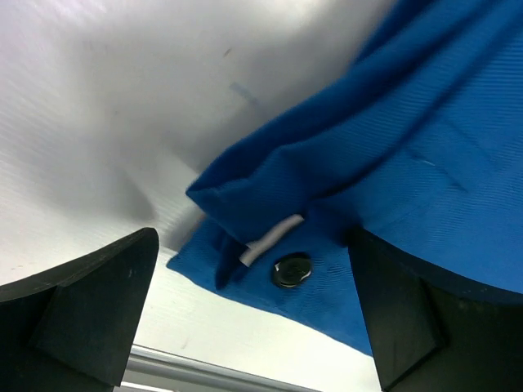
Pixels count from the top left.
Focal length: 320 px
Locate a dark button and estimate the distance from the camera (centimetres). If something is missing from the image, reply unknown.
[292, 270], 14.1 cm

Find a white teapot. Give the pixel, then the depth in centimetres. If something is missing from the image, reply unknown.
unknown

